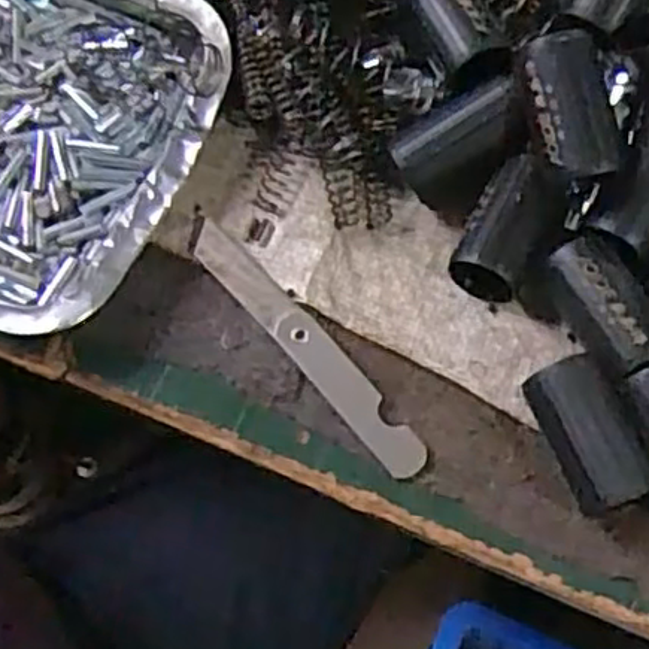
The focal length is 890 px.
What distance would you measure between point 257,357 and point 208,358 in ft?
0.07

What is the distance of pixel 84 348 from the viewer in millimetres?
412

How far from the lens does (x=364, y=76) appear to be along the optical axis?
0.44m

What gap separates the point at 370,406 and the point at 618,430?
0.10 m

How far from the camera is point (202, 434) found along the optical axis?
1.304 ft

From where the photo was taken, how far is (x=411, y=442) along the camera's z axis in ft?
1.25

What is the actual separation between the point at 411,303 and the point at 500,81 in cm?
10.6

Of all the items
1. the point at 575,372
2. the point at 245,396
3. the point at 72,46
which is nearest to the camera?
the point at 575,372

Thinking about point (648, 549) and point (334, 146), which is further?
point (334, 146)

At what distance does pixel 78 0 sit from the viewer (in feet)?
1.49

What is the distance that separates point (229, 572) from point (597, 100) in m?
0.36

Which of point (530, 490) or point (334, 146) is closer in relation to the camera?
point (530, 490)

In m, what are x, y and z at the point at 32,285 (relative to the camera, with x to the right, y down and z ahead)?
(-0.132, -0.018, 0.412)

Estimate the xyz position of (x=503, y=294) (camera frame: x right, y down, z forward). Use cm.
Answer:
(8.2, -1.4, 40.5)

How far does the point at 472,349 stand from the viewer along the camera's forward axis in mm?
398

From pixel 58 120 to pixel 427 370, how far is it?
215 millimetres

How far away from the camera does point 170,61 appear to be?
0.44 meters

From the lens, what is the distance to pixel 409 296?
0.41 m

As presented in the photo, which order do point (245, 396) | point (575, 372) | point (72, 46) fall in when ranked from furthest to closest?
1. point (72, 46)
2. point (245, 396)
3. point (575, 372)

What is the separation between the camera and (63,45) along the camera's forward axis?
0.45 m

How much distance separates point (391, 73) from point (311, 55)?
40mm

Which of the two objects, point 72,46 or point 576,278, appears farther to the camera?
point 72,46

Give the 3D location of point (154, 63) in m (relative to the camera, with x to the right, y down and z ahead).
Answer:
(-0.082, -0.126, 0.439)
